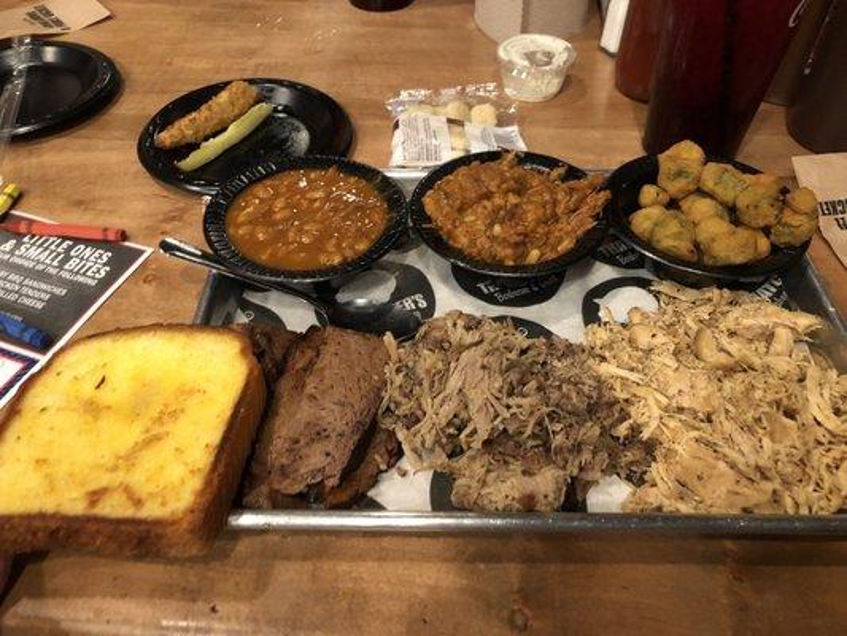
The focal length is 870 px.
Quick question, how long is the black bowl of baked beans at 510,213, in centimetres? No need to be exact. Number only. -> 12
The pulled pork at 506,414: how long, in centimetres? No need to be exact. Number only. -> 14
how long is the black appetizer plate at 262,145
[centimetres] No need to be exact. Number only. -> 16
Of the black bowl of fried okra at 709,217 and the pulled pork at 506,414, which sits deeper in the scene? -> black bowl of fried okra
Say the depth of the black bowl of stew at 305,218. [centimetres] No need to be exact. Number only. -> 54
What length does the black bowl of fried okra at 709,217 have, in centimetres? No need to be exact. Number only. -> 12
